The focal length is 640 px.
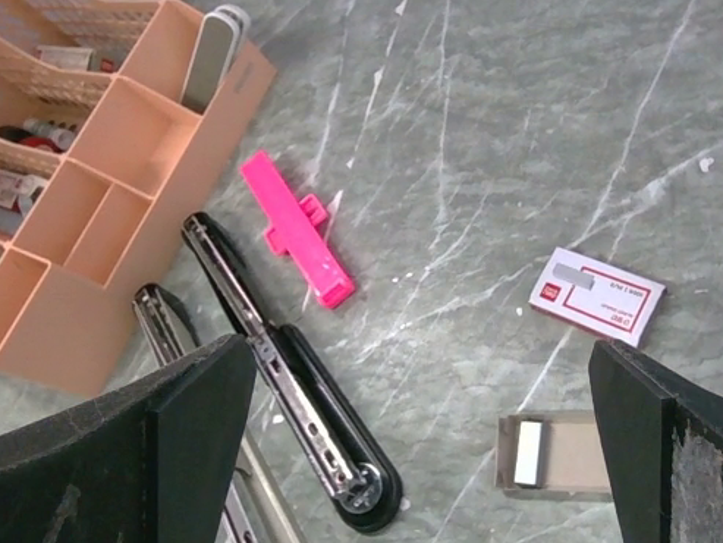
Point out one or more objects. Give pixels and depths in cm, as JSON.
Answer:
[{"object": "stapler", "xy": [329, 420], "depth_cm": 39.9}]

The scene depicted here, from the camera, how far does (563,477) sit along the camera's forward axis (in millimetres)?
324

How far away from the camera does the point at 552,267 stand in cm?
36.6

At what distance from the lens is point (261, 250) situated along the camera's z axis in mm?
511

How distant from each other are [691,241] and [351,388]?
0.227 meters

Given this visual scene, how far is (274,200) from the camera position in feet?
1.632

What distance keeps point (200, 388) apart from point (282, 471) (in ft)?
1.022

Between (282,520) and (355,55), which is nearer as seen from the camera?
(282,520)

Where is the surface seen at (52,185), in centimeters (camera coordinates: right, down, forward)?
(-24.1, -6.8, 53.5)

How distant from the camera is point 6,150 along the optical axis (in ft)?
2.072

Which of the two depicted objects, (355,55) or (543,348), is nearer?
(543,348)

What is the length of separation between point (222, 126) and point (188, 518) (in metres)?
0.487

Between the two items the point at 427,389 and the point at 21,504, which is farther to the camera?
the point at 427,389

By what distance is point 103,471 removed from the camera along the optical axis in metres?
0.091

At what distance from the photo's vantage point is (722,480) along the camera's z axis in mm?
74

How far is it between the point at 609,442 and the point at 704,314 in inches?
9.26

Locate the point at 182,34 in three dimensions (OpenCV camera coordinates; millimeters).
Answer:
(-155, -209, 585)

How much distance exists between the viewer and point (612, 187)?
379 mm
